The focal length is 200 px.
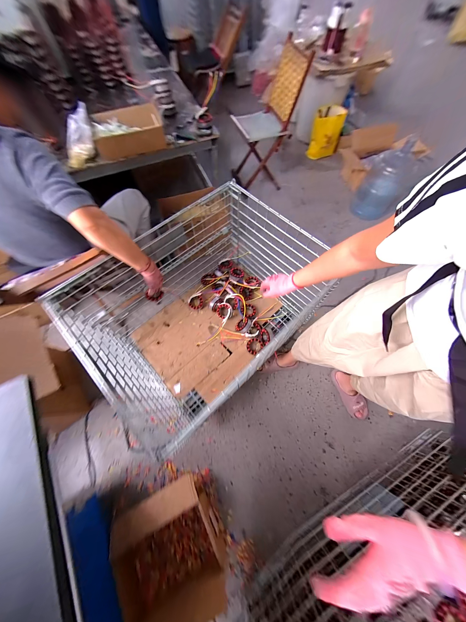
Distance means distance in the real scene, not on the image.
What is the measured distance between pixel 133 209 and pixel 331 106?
1797 mm

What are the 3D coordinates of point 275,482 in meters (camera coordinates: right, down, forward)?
(0.199, 0.796, 0.922)

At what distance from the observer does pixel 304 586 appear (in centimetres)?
61.3

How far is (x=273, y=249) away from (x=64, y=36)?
1.741 metres

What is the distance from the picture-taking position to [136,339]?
103.2 cm

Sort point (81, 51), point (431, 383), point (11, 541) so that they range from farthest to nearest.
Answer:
point (81, 51)
point (431, 383)
point (11, 541)

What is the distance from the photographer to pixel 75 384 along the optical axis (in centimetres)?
101.5

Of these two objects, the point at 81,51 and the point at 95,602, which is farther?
the point at 81,51

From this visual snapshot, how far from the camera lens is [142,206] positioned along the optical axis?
1082 mm

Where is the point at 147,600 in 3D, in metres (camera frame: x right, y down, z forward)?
(-0.308, 1.041, 0.714)

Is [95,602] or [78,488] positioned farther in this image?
[78,488]

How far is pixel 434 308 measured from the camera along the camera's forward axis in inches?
14.77

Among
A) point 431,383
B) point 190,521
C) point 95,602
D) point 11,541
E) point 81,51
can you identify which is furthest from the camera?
point 81,51

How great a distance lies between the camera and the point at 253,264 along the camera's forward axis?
1.094m

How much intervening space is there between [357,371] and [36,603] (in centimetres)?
80.7

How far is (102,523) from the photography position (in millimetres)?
812

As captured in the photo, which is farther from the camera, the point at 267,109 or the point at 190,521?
the point at 267,109

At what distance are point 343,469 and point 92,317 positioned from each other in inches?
52.00

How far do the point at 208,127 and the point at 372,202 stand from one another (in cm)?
120.5

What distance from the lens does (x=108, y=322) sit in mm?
895

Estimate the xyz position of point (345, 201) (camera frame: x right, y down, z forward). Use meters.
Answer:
(0.894, -0.869, 1.576)

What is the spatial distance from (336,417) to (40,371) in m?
1.331

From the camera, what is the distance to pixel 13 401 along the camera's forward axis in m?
0.328
